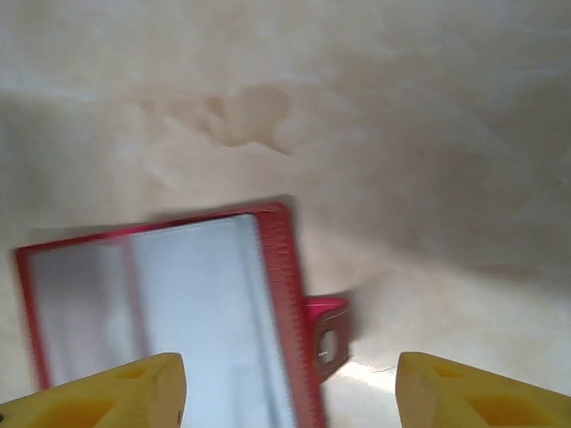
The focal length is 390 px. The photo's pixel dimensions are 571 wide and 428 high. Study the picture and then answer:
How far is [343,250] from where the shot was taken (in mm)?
154

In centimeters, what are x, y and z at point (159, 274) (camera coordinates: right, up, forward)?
(-5.8, -2.8, 17.9)

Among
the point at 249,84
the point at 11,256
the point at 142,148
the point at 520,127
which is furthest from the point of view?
the point at 11,256

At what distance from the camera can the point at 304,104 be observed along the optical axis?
15.6 centimetres

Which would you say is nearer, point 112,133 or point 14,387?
point 112,133

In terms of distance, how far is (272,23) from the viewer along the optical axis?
0.158 m

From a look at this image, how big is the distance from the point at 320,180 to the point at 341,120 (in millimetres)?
24

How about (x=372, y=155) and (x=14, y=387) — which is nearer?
(x=372, y=155)

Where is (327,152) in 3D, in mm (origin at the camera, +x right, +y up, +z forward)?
(16, 24, 154)

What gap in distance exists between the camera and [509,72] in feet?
0.423

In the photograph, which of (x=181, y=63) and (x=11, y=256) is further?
(x=11, y=256)

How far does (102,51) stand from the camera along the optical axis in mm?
191

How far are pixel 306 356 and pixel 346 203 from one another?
6.3 centimetres

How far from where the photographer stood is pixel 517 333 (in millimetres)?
133

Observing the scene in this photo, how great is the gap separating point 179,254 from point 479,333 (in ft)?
0.408

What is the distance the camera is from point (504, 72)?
0.129 meters

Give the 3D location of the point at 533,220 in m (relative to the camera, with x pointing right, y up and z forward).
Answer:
(0.083, -0.002, 0.129)

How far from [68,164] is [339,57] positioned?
149 mm

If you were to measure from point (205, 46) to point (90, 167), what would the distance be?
86 mm

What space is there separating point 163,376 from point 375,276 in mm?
93

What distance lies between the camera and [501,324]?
135 mm

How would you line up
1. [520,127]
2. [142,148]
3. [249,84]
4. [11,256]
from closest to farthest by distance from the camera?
1. [520,127]
2. [249,84]
3. [142,148]
4. [11,256]

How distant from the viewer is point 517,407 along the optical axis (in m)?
0.068
